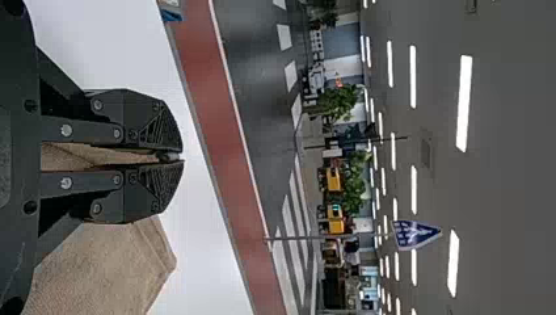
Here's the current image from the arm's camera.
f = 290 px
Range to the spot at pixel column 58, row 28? The spot at pixel column 58, row 28 is at a depth of 0.281 metres.
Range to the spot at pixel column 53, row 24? The spot at pixel column 53, row 24 is at a depth of 0.276 metres.
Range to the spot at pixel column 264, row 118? The spot at pixel column 264, row 118 is at a depth of 4.349 metres.
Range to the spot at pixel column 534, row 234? The spot at pixel column 534, row 234 is at a depth of 2.582 metres.
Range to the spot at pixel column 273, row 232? The spot at pixel column 273, row 232 is at a depth of 4.115 metres.
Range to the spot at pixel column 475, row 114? The spot at pixel column 475, row 114 is at a depth of 3.438 metres.
